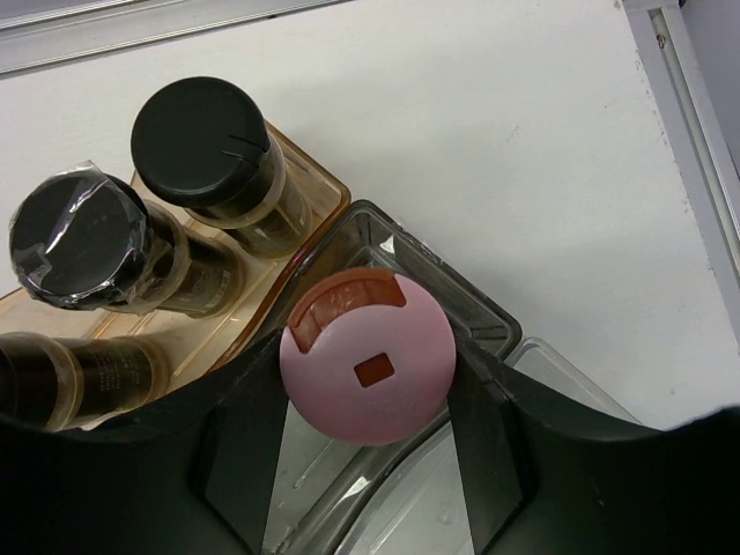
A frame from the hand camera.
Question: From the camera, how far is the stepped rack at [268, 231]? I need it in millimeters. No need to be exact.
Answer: 184 mm.

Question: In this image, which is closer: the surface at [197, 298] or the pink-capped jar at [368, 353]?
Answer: The pink-capped jar at [368, 353].

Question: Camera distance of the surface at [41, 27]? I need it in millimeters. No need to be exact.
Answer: 266 mm.

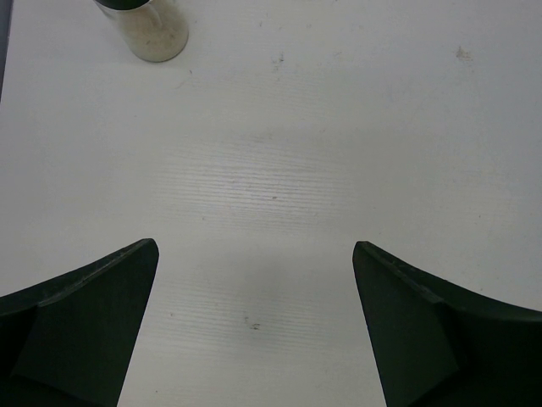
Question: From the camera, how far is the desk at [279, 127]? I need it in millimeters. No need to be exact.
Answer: 339 mm.

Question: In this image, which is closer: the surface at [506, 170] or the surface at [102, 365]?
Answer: The surface at [102, 365].

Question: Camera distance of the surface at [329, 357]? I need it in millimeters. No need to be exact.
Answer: 327 mm.

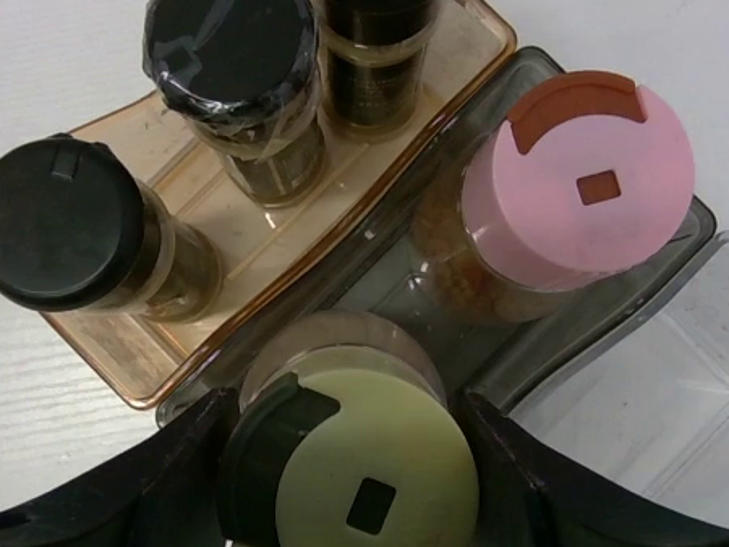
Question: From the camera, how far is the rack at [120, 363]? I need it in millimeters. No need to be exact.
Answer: 183 mm.

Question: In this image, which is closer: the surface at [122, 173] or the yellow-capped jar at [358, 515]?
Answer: The yellow-capped jar at [358, 515].

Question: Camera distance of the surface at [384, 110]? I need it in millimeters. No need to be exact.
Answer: 223 mm.

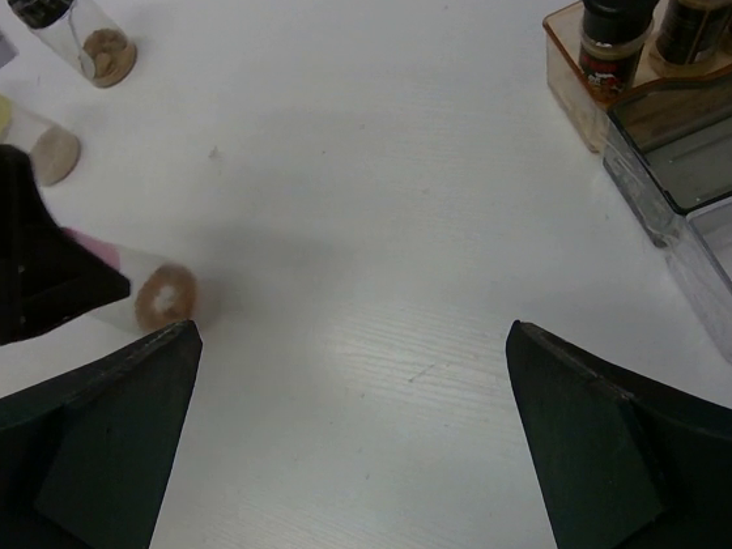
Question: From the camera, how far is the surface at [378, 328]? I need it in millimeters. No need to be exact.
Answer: 370 mm.

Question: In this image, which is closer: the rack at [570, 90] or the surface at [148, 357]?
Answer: The surface at [148, 357].

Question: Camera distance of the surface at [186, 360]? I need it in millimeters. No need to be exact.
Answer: 138 mm.

